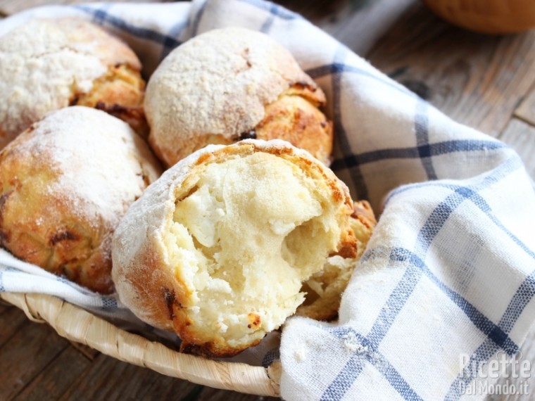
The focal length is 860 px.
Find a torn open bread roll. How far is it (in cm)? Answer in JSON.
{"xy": [231, 243], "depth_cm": 30.4}
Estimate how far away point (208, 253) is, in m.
0.31
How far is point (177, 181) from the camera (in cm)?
30.7
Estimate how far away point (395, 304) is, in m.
0.31
